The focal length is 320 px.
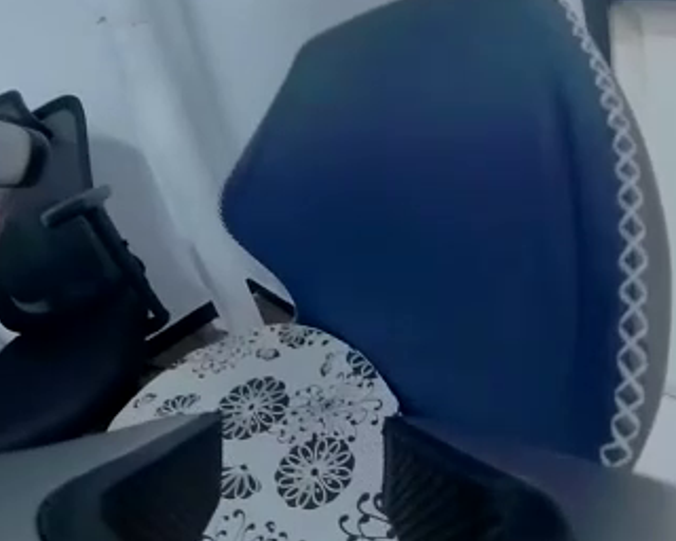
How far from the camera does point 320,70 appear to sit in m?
0.27

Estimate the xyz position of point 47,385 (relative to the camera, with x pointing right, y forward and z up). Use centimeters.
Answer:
(-59.9, 48.6, -25.0)

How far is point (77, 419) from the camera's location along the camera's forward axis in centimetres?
43.8

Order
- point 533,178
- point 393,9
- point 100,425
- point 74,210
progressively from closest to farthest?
point 533,178 → point 393,9 → point 74,210 → point 100,425

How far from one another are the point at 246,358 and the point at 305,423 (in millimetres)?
148

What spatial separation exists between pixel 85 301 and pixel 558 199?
40.90 inches

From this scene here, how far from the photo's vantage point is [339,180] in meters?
0.27

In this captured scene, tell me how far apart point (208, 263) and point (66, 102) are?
2.034 feet

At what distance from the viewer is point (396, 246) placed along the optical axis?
0.24 metres

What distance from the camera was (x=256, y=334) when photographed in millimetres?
461

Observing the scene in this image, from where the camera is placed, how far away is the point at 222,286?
80.1cm

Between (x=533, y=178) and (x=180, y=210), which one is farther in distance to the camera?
(x=180, y=210)

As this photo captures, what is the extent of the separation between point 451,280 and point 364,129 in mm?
128

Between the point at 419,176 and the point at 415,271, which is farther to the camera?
the point at 415,271

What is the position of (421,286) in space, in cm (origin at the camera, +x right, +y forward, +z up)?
(6.2, 23.5, -1.2)

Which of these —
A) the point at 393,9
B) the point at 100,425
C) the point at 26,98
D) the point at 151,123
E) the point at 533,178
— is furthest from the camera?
the point at 26,98

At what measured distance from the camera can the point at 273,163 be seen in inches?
13.64

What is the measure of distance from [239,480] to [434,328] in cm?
25.5

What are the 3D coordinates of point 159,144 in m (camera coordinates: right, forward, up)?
(-0.377, 0.589, 0.273)

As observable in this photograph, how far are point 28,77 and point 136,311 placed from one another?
2.831ft

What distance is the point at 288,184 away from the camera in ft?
1.10

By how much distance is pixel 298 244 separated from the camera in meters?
0.36

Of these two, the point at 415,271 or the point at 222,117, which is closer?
the point at 415,271
